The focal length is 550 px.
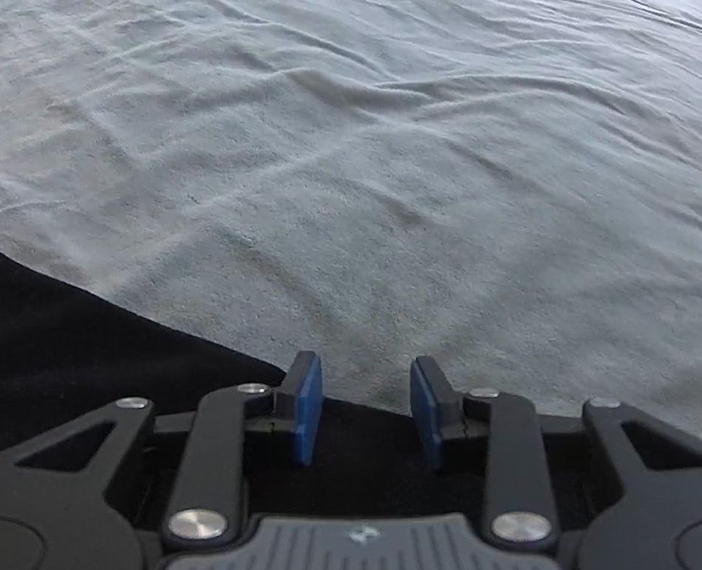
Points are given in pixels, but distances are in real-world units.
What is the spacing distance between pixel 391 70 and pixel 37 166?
22.3 cm

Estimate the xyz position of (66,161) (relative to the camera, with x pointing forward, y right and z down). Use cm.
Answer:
(23.7, -13.8, -5.7)

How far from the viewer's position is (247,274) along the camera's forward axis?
200mm

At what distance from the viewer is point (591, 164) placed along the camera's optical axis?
0.279 metres

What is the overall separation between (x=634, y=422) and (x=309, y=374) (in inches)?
2.65

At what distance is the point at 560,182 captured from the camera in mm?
262

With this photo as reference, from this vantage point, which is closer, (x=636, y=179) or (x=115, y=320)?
(x=115, y=320)

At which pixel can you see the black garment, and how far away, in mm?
(7, 335), 145 mm

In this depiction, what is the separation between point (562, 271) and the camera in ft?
0.711

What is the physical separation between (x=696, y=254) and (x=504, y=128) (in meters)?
0.127

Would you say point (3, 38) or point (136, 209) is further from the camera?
point (3, 38)

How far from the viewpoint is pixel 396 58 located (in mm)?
353

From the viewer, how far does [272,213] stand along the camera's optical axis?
226 mm

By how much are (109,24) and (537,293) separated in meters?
0.365

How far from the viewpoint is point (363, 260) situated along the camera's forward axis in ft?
0.696

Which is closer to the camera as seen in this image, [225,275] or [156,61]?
[225,275]

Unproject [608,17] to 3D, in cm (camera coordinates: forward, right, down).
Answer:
(53.1, 29.7, -30.2)

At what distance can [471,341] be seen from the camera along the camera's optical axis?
18.8 centimetres
